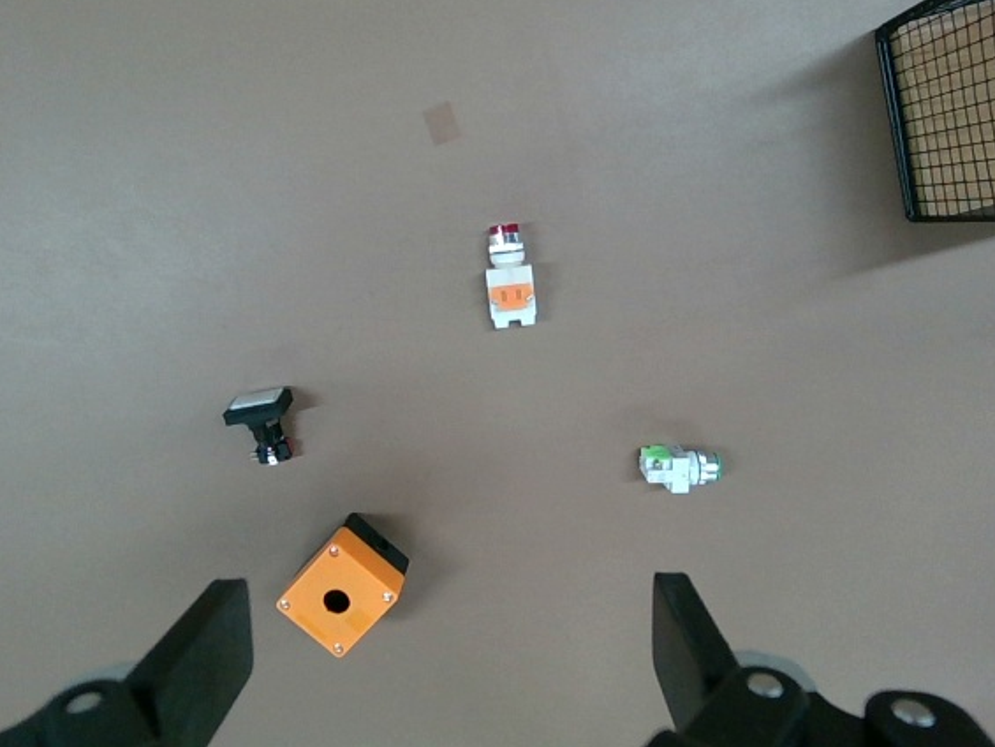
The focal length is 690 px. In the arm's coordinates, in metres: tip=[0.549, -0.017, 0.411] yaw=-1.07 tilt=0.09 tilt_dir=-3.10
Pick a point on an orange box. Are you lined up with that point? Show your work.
Orange box: at (349, 585)
Where the gripper would land: (505, 327)
Gap right in the image: about -0.129 m
Gap up in the image: about -0.205 m
Image right, in the arm's axes = (cos(yaw), sin(yaw)) = (cos(-1.07), sin(-1.07)) = (0.480, -0.877)
Image up, in the arm's axes = (-sin(yaw), cos(yaw)) = (0.877, 0.480)
Move = gap right * image right + gap up * image up = -0.129 * (0.480, -0.877) + (-0.205) * (0.877, 0.480) = (-0.242, 0.015) m
New position = tip + move = (0.549, -0.017) + (-0.242, 0.015) = (0.307, -0.002) m
Length of the move = sqrt((-0.242)^2 + 0.015^2) = 0.242 m
Lined up (within 0.02 m)? 0.242 >= 0.02, so no
